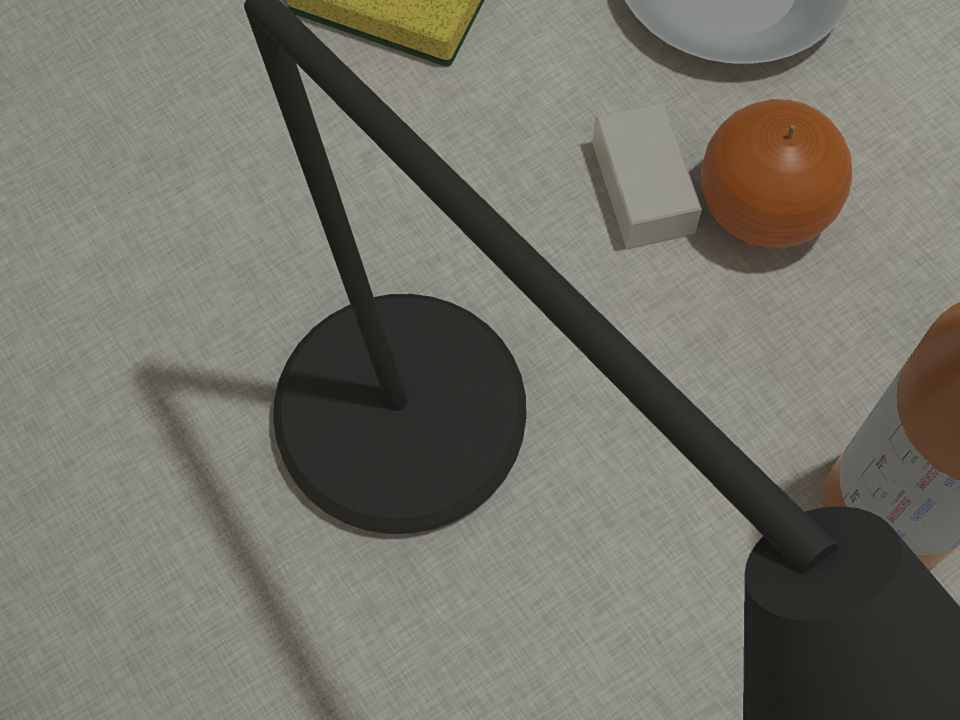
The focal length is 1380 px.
Distance from camera: which is greater, the block at (646, 175) or point (879, 497)? the block at (646, 175)
How far back from the lens is point (43, 519)? 75.3 cm
Tell me whether point (651, 366) is closer to the camera than point (23, 181). (yes/no) yes
Tell me the distance from the viewpoint to point (218, 340). 79.4 cm
Range to point (387, 346)? 70.9 cm
What depth would a depth sensor at the camera report for point (337, 398)? 76.0 cm
